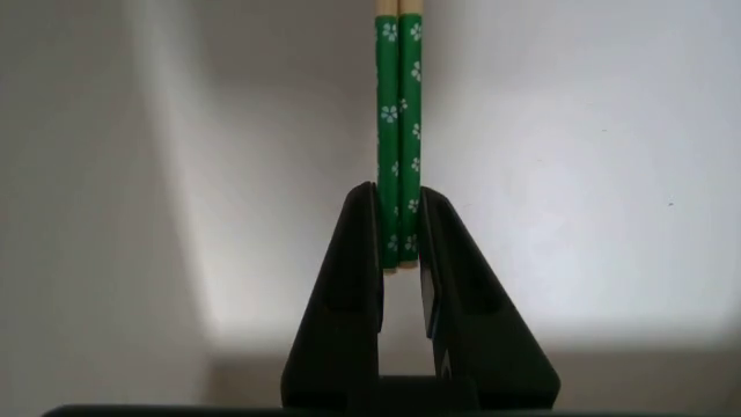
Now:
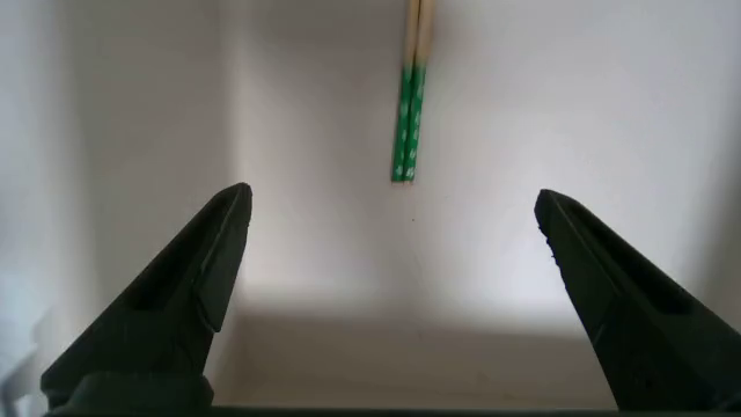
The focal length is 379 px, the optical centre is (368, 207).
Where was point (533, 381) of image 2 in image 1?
[580, 400]
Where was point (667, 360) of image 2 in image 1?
on the gripper
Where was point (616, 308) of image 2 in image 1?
on the gripper
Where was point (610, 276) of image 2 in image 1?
on the gripper
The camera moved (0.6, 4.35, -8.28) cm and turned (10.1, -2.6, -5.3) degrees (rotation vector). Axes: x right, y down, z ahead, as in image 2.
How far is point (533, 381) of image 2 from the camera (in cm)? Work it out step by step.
Same point in image 1: (580, 400)
Lens distortion: small
Corrected for the turn = (580, 400) rotated by (-10.1, 2.6, 5.3) degrees = (606, 525)
Shift in y = 525 − 381 = 144 px
Pixels from centre = 525 − 207 = 318 px
Depth = (focal length × move down − pixels from centre × move ahead) ÷ shift = (379 × 4.35 − 318 × (-8.28)) ÷ 144 = (1648.65 − (-2633.04)) ÷ 144 = 4281.69 ÷ 144 = 29.7 cm
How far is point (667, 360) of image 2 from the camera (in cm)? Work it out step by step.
Same point in image 1: it moves with the camera, so can't triangulate
Depth by eye ≈ 7.3 cm
